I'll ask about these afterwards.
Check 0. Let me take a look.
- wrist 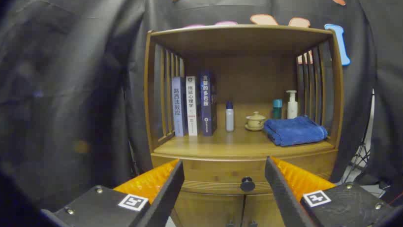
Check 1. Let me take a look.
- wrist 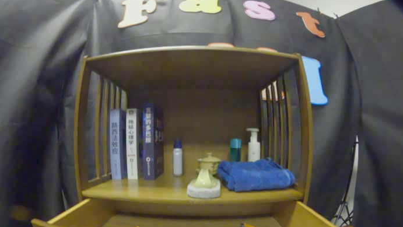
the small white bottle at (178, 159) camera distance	24 inches
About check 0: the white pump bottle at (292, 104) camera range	23 inches
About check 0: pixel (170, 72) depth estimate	22 inches
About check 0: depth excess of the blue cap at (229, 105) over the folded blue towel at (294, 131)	9 inches
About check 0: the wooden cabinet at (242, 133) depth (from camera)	24 inches
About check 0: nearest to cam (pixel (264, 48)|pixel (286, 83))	Pixel (264, 48)
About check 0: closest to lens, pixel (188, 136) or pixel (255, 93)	Pixel (188, 136)
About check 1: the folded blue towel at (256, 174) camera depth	16 inches
